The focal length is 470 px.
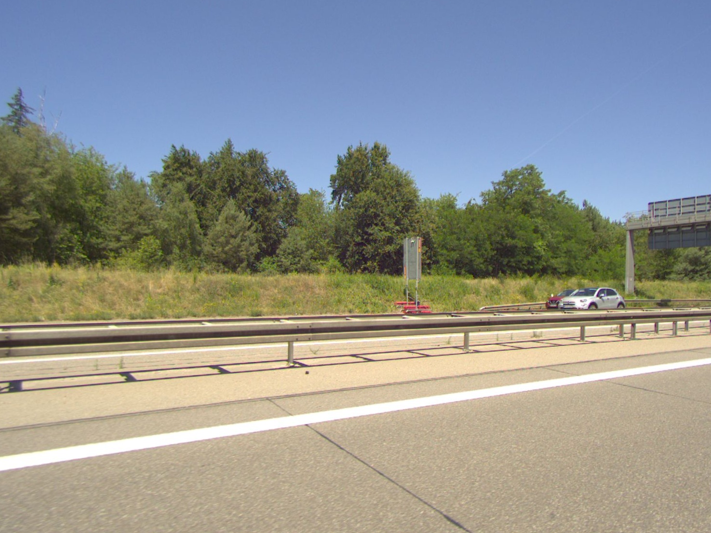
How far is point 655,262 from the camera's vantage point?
78.6 meters

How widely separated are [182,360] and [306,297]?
22.2m

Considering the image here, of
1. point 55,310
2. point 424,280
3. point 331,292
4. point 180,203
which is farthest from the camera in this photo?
point 180,203

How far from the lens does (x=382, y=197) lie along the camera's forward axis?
5186 centimetres

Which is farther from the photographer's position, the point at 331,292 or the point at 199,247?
the point at 199,247

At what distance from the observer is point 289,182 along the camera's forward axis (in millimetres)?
63692

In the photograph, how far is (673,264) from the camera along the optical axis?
73.1 metres

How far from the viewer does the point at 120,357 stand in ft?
26.1

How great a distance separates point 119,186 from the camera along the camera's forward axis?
4666 cm

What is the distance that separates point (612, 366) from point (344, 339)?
5432 millimetres

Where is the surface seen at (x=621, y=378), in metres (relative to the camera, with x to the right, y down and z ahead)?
(3.83, 1.55, 6.88)

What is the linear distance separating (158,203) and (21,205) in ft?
47.4

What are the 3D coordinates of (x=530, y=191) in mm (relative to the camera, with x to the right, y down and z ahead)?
(21059, -8745, 57886)

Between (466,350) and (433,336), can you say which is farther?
(433,336)

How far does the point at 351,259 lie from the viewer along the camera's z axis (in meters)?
53.1

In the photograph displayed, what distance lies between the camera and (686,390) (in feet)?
20.7

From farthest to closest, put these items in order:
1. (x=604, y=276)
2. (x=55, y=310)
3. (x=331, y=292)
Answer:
(x=604, y=276), (x=331, y=292), (x=55, y=310)

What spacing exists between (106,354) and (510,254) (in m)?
46.3

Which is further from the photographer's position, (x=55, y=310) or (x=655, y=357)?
(x=55, y=310)

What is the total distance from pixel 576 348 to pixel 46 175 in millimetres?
43117

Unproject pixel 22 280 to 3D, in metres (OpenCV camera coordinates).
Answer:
(-16.62, 0.66, 23.38)

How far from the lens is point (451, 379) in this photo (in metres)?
6.57

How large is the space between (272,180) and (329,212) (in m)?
11.8
